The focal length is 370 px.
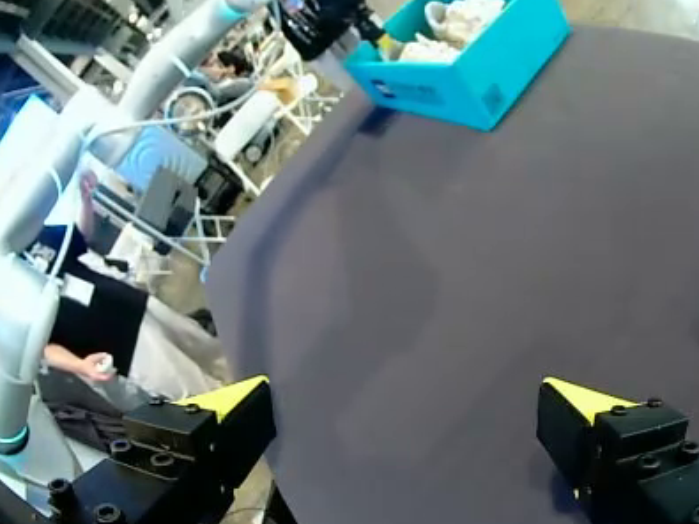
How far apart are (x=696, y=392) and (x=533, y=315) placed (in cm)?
20.1

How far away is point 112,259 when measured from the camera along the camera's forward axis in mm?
3736

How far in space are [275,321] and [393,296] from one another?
27.5cm

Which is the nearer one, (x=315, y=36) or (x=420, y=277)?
(x=420, y=277)

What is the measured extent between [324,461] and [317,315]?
0.24 metres

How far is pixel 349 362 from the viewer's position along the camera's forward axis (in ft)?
1.71

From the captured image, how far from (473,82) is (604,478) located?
54.3 centimetres

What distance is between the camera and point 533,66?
20.35 inches

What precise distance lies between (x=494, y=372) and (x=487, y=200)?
0.24m

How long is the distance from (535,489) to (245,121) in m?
1.98

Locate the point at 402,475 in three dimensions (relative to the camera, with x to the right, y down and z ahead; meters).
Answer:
(0.054, 0.251, 0.384)

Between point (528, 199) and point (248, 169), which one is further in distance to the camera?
point (248, 169)

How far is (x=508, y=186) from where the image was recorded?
472mm

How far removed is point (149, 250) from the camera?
3.96m

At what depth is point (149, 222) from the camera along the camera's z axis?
2.42 meters

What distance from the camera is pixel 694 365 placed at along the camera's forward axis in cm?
22.2

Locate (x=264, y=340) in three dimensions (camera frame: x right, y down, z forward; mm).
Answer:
(-164, 149, 686)

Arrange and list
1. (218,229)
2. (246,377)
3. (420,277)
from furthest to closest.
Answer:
(218,229), (246,377), (420,277)

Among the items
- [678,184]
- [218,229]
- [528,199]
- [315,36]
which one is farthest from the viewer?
[218,229]

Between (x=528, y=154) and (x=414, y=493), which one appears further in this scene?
(x=528, y=154)

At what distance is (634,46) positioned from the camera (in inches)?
15.94

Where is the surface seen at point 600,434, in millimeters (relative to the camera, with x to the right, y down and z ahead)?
(54, 40, 63)

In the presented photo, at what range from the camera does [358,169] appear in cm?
74.4
